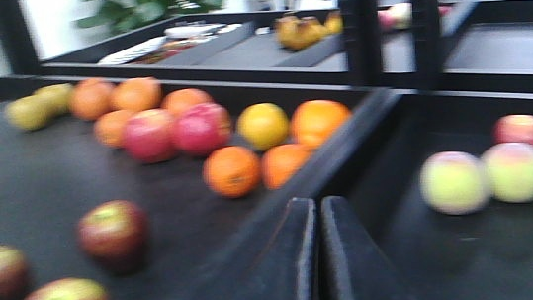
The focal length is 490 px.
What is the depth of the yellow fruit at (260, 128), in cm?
86.0
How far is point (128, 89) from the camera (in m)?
1.075
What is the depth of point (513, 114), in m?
0.793
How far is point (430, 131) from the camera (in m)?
0.865
